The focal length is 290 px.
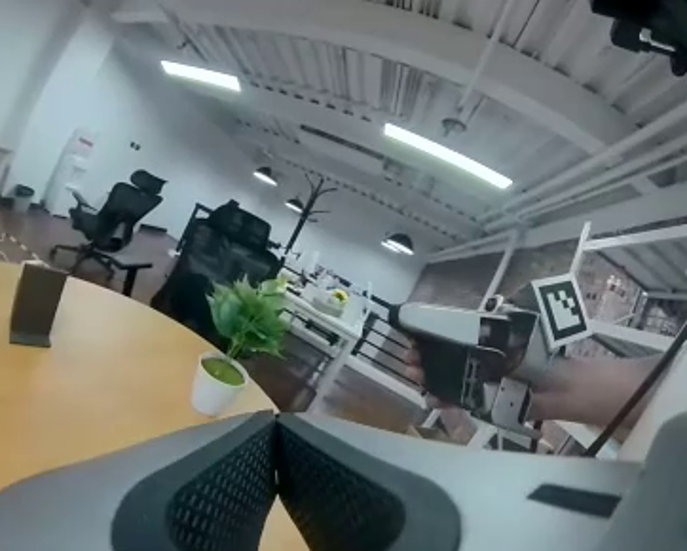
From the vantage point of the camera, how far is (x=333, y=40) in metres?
1.874

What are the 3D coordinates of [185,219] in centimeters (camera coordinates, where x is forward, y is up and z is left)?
(520.2, 116.3, 322.8)

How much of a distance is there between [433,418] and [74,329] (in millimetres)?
2689

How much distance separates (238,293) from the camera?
51.5 centimetres

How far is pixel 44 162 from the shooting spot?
2109 mm

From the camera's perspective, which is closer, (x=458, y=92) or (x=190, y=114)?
(x=458, y=92)

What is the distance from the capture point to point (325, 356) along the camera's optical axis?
12.139 feet

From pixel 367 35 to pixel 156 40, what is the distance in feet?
11.339

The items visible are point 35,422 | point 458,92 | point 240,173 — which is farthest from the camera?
point 240,173

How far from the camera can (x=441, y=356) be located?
0.940 ft

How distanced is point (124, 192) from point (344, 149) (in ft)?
11.372

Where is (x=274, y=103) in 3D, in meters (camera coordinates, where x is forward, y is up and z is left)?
(3.734, 2.560, 0.932)

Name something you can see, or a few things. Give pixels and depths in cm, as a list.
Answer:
- card stand (37, 306): 33.5 cm

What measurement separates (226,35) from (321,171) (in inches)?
114.06

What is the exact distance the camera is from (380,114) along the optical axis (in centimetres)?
339.5

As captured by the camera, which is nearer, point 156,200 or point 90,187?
point 156,200

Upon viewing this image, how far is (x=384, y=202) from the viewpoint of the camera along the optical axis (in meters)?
5.535

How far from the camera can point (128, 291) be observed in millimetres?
1023
